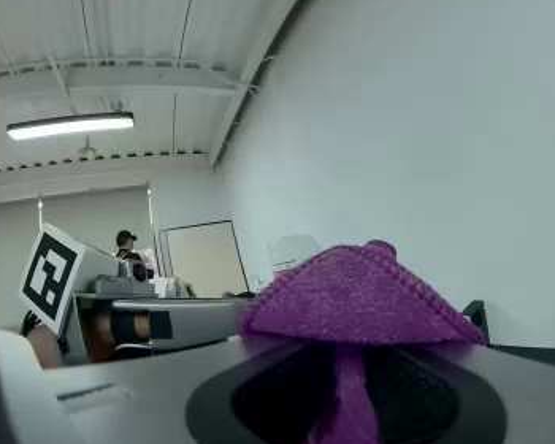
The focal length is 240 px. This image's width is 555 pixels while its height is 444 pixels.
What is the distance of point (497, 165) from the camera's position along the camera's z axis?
0.49 metres

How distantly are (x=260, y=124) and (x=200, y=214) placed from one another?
193.3 centimetres

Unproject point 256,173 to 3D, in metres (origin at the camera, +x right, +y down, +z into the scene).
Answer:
(-0.219, -0.470, 2.407)

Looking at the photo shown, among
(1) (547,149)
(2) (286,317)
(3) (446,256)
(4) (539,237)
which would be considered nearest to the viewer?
(2) (286,317)

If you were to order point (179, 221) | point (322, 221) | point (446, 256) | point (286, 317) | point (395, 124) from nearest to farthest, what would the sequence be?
1. point (286, 317)
2. point (446, 256)
3. point (395, 124)
4. point (322, 221)
5. point (179, 221)

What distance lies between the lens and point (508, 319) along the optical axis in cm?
50.9

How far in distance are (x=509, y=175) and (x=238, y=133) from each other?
2.76 metres

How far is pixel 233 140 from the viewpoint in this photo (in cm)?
301.6

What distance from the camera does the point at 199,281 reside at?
10.922 ft

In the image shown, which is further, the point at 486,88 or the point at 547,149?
the point at 486,88

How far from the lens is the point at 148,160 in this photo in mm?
3589

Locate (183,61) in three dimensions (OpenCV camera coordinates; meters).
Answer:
(-0.878, -1.311, 1.857)

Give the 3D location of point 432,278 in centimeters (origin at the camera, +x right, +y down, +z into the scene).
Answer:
(58.0, 23.2, 78.1)

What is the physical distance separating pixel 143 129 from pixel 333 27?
2583mm

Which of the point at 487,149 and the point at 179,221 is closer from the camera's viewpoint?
the point at 487,149

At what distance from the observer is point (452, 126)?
0.60 meters

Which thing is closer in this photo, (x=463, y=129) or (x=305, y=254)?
(x=463, y=129)

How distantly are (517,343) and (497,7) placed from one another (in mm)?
1123

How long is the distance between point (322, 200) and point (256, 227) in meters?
1.36

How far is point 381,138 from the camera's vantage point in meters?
0.91

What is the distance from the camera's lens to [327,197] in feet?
4.44

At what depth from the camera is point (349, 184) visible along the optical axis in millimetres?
1153

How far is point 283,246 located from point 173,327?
1344 mm
